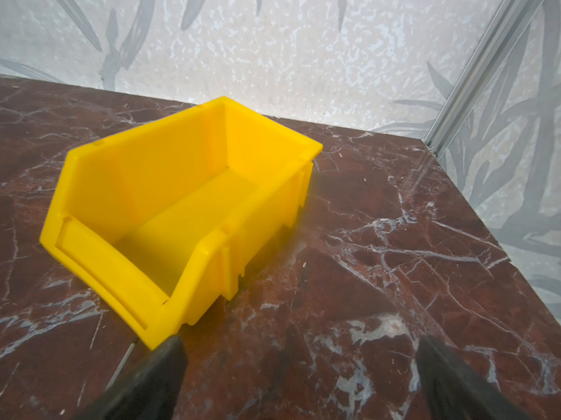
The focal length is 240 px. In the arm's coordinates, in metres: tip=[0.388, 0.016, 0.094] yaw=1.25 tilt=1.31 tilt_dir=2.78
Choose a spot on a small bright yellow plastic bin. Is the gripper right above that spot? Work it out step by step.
Small bright yellow plastic bin: pixel (177, 194)
Going straight down, the gripper lands at: (281, 400)
Error right in the image ≈ -0.117 m
Error up in the image ≈ 0.150 m
Image right, in the arm's axes = (cos(yaw), sin(yaw)) = (cos(1.25), sin(1.25)) = (0.315, 0.949)
Image up, in the arm's axes = (-sin(yaw), cos(yaw)) = (-0.949, 0.315)
Move = error right · image right + error up · image up = -0.117 · (0.315, 0.949) + 0.150 · (-0.949, 0.315) = (-0.179, -0.064) m
Target = tip + move = (0.388, 0.016) + (-0.179, -0.064) = (0.209, -0.048) m
Length of the move = √((-0.179)² + (-0.064)²) = 0.190 m
Lined up (within 0.02 m)? 0.190 ≥ 0.02, so no
